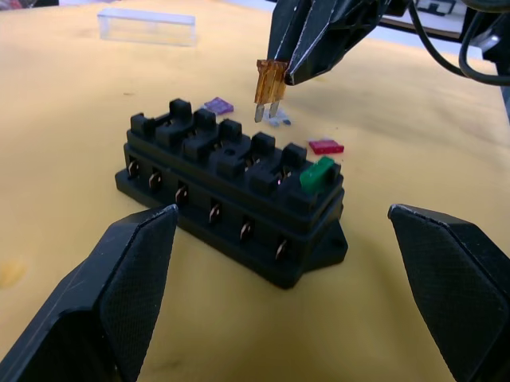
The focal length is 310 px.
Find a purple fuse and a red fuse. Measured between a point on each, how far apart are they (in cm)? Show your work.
Purple fuse: at (217, 106), depth ≈ 21.6 cm
Red fuse: at (325, 147), depth ≈ 18.7 cm
Difference across the image ≈ 7.5 cm
Depth difference = 21.6 - 18.7 = 2.9 cm
Straight-line distance = √(difference across the image² + depth difference²) = √(7.5² + 2.9²) = 8.0 cm
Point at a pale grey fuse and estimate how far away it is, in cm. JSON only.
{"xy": [280, 120], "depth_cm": 21.6}
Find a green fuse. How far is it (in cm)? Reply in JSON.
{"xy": [318, 172], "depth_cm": 11.0}
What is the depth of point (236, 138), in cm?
14.0
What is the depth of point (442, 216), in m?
0.082
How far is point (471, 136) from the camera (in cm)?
23.0
